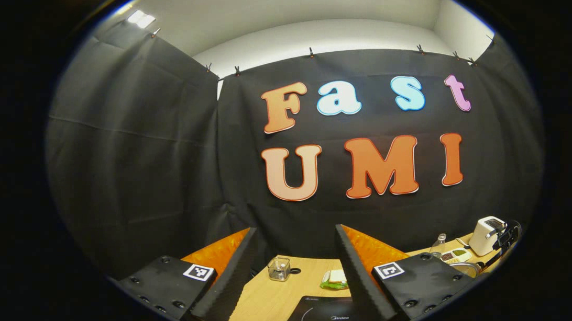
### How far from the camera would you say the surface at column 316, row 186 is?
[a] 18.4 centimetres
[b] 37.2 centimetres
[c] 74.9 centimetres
c

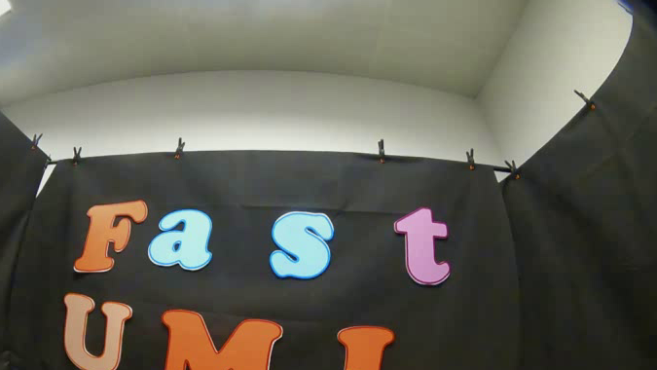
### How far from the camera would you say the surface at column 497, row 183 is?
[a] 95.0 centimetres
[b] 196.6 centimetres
a

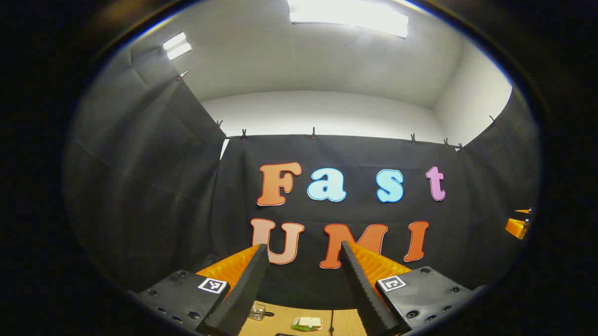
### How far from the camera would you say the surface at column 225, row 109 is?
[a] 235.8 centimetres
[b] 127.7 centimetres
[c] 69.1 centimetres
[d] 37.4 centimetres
a

